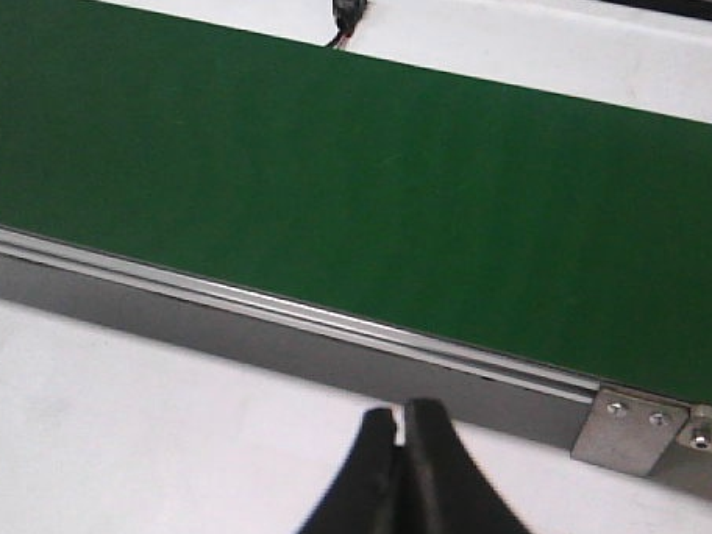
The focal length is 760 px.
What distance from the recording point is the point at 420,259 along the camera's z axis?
31.2 cm

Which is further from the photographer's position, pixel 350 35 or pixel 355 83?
pixel 350 35

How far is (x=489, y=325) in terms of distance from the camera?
0.29m

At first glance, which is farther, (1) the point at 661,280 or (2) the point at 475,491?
(1) the point at 661,280

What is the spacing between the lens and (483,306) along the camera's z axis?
29.8 cm

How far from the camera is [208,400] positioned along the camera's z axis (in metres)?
0.36

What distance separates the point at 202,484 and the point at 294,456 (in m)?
0.04

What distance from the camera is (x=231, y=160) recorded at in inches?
13.72

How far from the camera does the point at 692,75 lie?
460mm

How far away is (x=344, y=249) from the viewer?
318 millimetres

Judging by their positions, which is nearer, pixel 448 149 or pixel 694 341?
pixel 694 341

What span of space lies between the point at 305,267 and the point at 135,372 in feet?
0.37

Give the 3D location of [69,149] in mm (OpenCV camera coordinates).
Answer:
(-129, -54, 358)

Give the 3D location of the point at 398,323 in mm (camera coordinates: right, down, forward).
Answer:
(17, 22, 296)

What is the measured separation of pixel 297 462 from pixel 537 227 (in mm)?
148

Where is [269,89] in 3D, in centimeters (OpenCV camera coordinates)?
(-4.2, -8.5, 37.2)

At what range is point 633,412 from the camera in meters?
0.28

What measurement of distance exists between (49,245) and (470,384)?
18.6 cm

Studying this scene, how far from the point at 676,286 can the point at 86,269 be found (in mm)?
245

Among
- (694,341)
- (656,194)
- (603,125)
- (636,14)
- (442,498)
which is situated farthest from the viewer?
(636,14)

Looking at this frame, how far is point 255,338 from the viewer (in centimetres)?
33.8

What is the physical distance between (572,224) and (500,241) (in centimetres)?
3.2

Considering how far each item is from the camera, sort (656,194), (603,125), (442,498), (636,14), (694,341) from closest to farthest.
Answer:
1. (442,498)
2. (694,341)
3. (656,194)
4. (603,125)
5. (636,14)
